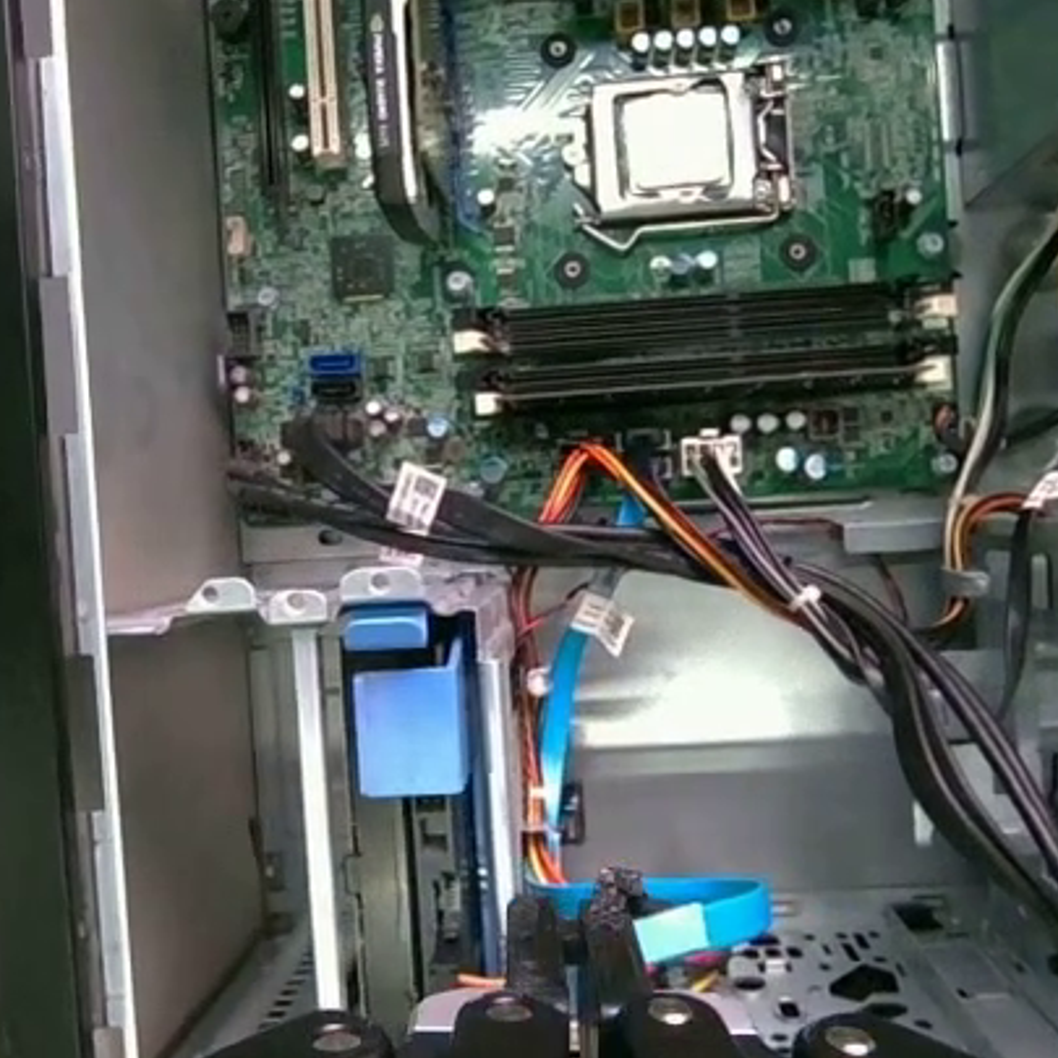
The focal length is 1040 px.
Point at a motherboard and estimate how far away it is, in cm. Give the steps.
Pixel: (586, 168)
Edge pixels: (223, 203), (949, 203)
Size in pixels = 949 − 223 = 726 px
Physical size ≈ 24.5 cm
Depth = focal length × physical size ÷ size in pixels = 1040 × 24.5 ÷ 726 = 35.1 cm
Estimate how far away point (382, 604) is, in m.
0.216
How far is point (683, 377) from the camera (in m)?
0.337
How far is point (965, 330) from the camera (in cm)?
34.5
